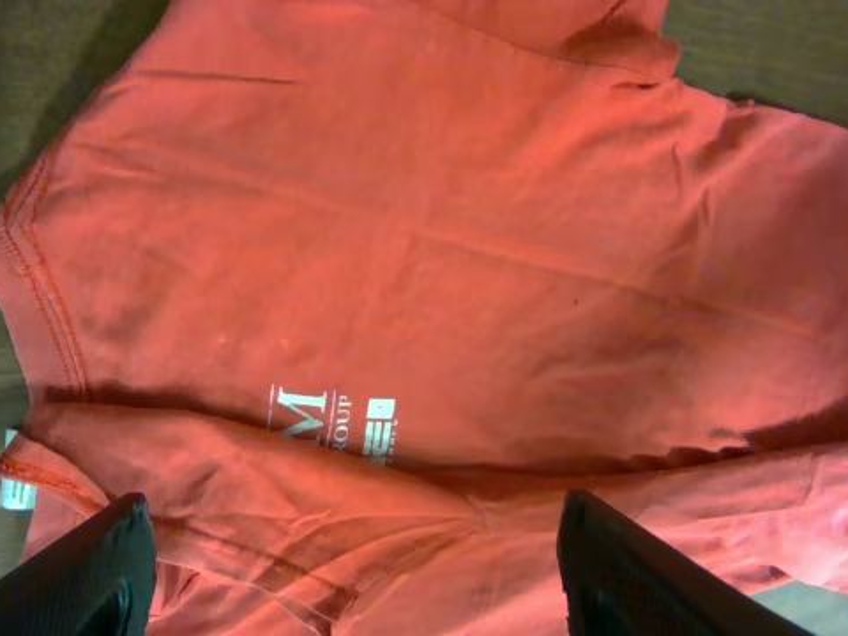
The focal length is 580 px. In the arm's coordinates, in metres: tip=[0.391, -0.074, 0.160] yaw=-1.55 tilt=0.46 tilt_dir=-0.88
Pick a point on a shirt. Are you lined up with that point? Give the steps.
Shirt: at (465, 232)
Going straight down, the gripper lands at: (218, 332)
Error right in the picture ≈ 0.123 m
Error up in the picture ≈ 0.042 m
Picture right, in the arm's axes = (cos(yaw), sin(yaw)) = (cos(-1.55), sin(-1.55)) = (0.021, -1.000)
Picture up, in the arm's axes = (-sin(yaw), cos(yaw)) = (1.000, 0.021)
Move = error right × picture right + error up × picture up = 0.123 × (0.021, -1.000) + 0.042 × (1.000, 0.021) = (0.045, -0.122) m
New position = tip + move = (0.391, -0.074) + (0.045, -0.122) = (0.436, -0.196) m
Length of the move = √(0.045² + (-0.122)²) = 0.130 m
Lined up (within 0.02 m)? 0.130 ≥ 0.02, so no
